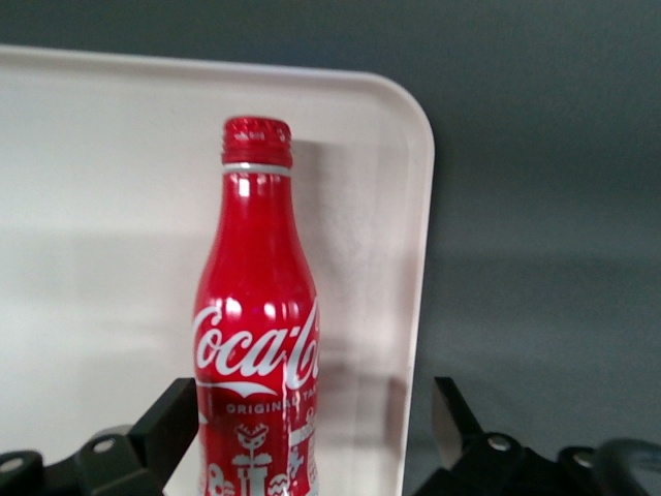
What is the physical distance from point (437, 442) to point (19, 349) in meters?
0.207

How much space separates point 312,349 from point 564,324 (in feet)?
0.454

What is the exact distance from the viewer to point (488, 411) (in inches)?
8.10

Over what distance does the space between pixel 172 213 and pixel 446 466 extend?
16.1cm

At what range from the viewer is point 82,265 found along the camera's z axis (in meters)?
0.198

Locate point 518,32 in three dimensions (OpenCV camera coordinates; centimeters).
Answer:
(9.0, -10.6, 19.3)

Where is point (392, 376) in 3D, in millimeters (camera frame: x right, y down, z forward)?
(30, 66, 204)

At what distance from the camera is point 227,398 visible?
0.444ft

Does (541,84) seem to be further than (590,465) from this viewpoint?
Yes

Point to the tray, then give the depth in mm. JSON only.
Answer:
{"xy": [94, 206], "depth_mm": 196}

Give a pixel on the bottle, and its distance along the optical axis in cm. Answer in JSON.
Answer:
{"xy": [256, 311], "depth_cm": 13.5}

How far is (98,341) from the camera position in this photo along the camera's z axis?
0.201 metres

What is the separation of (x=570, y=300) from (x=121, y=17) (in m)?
0.262

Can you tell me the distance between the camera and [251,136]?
0.145 meters

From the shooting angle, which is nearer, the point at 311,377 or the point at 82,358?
the point at 311,377

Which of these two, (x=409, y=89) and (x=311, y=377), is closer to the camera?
(x=311, y=377)

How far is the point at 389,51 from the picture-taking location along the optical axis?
0.192 m

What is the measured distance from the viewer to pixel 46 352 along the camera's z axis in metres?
0.201

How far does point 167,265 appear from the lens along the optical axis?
7.80 inches
